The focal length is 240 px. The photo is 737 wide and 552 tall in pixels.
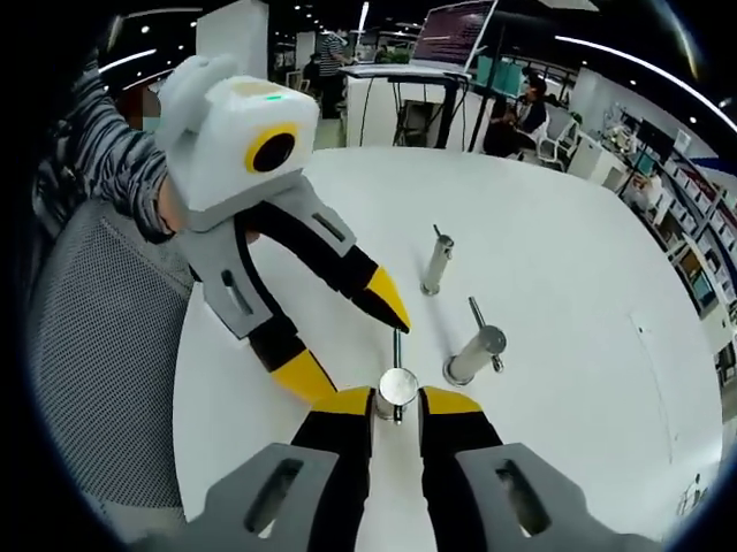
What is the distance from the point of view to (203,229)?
0.093 meters

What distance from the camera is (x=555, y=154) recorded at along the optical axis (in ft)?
5.451

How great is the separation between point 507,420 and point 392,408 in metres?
0.112

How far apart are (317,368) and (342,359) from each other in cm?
7.1

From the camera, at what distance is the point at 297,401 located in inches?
6.17

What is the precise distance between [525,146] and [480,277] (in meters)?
2.189

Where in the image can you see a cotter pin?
(396, 344)

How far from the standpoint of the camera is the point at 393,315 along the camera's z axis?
6.37 inches

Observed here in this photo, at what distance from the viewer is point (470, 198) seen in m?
0.340

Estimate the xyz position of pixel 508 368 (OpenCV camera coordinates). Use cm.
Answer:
(10.8, 7.6, 18.2)

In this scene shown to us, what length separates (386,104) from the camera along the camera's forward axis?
4.861 feet

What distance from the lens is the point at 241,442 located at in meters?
0.129

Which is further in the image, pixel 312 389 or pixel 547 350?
pixel 547 350

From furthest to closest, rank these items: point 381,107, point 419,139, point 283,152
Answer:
point 419,139
point 381,107
point 283,152

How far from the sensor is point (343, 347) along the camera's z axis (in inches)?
7.37

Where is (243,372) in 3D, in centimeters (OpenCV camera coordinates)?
(-11.3, 7.4, 16.4)

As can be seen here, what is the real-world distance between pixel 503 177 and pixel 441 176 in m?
0.149

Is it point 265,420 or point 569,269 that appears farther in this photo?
point 569,269
